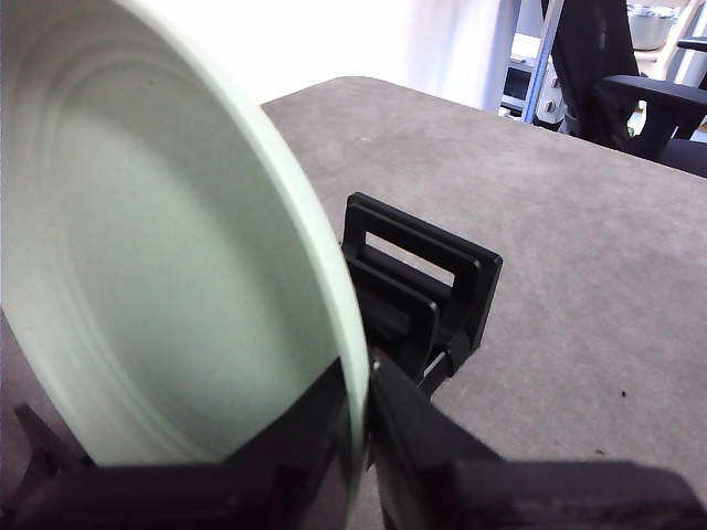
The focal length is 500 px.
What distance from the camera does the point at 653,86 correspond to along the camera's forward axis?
0.995 m

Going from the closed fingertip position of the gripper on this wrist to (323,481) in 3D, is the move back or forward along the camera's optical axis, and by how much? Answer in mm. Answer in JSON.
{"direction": "back", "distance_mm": 51}

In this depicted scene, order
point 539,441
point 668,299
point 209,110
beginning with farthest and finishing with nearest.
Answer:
point 668,299 > point 539,441 > point 209,110

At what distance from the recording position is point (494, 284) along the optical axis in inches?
12.60

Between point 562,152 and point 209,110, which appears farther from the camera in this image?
point 562,152

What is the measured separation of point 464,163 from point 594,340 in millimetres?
278

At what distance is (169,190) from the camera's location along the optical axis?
149 mm

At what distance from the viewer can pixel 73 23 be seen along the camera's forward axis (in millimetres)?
135

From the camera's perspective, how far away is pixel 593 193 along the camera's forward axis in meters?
0.531

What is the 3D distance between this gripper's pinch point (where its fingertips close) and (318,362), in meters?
0.012

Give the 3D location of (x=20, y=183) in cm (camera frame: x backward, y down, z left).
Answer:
(-17.6, -2.9, 11.9)

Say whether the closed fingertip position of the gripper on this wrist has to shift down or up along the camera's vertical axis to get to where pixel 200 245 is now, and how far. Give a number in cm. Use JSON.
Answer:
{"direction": "up", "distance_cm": 3.3}

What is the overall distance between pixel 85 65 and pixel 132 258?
5.9 cm

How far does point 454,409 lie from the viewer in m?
0.314

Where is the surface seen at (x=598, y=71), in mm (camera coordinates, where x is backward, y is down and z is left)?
(-1259, -486, -589)

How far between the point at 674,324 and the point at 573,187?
208mm

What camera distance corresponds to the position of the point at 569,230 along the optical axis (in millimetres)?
476

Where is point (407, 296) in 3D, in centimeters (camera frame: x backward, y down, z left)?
(-28.1, 1.7, -2.5)

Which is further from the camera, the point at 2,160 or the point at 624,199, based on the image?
the point at 624,199

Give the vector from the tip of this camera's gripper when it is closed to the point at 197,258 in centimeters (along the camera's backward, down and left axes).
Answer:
(-1.9, -2.9, 5.0)

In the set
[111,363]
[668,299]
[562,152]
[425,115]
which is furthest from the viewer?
[425,115]

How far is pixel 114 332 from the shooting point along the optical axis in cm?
18.7

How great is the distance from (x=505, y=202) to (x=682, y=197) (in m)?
0.194

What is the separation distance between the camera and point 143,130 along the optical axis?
145 mm

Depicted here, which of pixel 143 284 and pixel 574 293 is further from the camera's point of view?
pixel 574 293

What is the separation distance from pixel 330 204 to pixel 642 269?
0.938 ft

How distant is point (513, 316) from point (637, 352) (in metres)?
0.087
